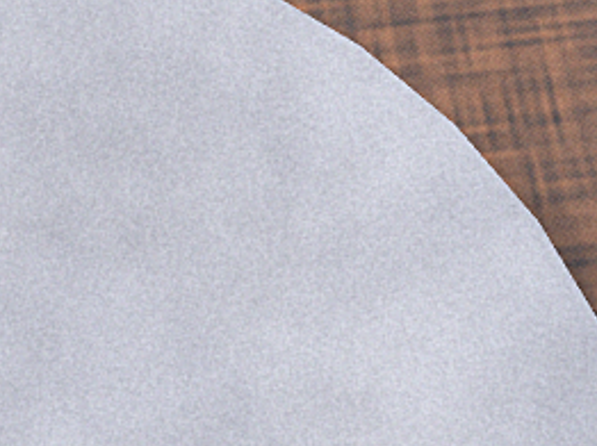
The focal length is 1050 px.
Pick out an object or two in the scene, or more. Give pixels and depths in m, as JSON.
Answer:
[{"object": "plate", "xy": [62, 312], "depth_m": 0.185}]

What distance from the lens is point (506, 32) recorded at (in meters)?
0.215

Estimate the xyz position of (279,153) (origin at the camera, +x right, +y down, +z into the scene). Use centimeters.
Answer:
(-0.4, -1.2, 18.6)

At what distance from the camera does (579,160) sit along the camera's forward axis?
20.5 cm

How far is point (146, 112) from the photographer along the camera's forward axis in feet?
0.624

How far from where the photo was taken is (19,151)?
0.191m

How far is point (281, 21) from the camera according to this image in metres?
0.188

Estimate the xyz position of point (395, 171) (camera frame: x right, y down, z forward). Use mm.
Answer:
(16, -9, 182)

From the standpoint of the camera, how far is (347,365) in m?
0.179

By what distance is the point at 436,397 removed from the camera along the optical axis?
0.174 metres

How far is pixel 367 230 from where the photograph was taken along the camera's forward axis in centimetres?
18.2
